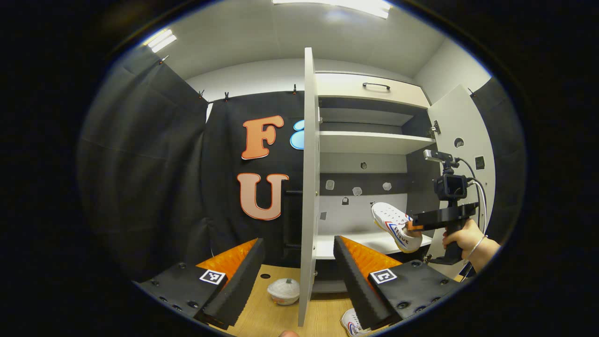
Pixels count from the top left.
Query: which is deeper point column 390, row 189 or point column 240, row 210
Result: Point column 240, row 210.
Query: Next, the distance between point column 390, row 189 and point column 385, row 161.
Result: Approx. 6.0 in.
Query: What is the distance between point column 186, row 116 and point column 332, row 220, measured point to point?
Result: Approx. 43.4 in.
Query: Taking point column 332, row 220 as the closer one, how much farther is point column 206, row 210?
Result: Approx. 6.3 in.
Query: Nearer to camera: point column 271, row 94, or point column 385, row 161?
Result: Point column 385, row 161.
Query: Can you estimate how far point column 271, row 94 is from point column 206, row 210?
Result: Approx. 39.4 in.
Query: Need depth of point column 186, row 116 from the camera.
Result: Approx. 27.7 in.
